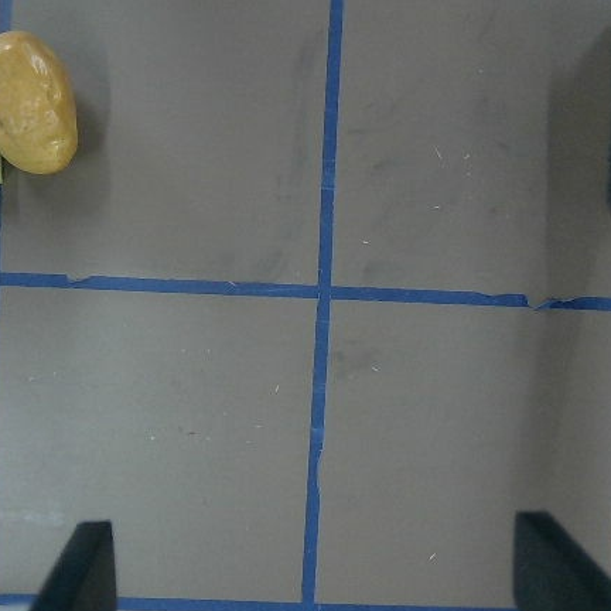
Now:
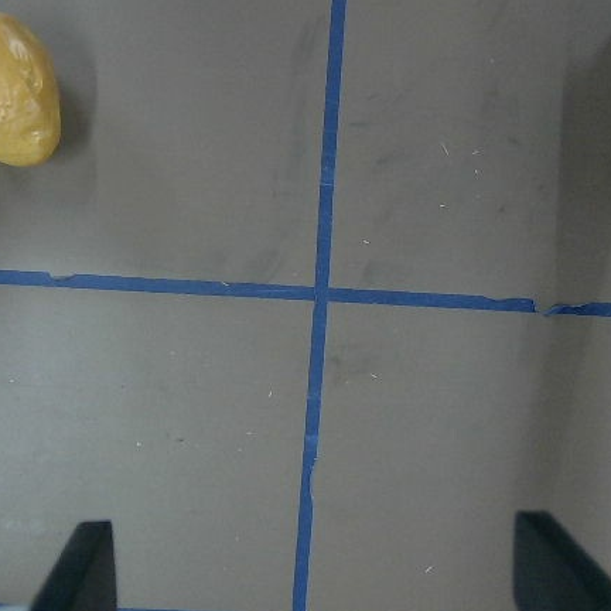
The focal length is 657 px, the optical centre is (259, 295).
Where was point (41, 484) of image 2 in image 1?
[59, 477]
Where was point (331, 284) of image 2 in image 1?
[333, 283]
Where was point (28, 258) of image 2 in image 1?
[47, 261]
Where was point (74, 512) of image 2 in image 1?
[90, 505]
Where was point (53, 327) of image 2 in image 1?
[70, 326]
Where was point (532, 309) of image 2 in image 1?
[525, 303]
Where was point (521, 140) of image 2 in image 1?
[510, 144]
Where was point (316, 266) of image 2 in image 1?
[318, 266]
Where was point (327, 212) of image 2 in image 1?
[328, 215]
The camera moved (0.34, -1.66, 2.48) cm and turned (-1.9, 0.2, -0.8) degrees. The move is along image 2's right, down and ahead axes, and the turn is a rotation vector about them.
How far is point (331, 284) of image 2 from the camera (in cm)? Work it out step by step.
Match in image 1: (333, 283)
Lens distortion: small
With the camera's turn undone = (333, 283) rotated by (1.9, -0.2, 0.8) degrees = (331, 262)
Parallax in y = 262 - 284 = -22 px
Pixels from centre = 262 - 295 = -33 px
Depth = (focal length * move down - pixels from centre * move ahead) / parallax = (657 * (-1.66) - (-33) * 2.48) / (-22) = (-1090.62 - (-81.84)) / (-22) = -1008.78 / (-22) = 45.9 cm
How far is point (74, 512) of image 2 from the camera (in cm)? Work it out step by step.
Match in image 1: (90, 505)
Lens distortion: small
With the camera's turn undone = (90, 505) rotated by (1.9, -0.2, 0.8) degrees = (86, 479)
Parallax in y = 479 - 512 = -33 px
Pixels from centre = 479 - 295 = 184 px
Depth = (focal length * move down - pixels from centre * move ahead) / parallax = (657 * (-1.66) - 184 * 2.48) / (-33) = (-1090.62 - 456.32) / (-33) = -1546.94 / (-33) = 46.9 cm
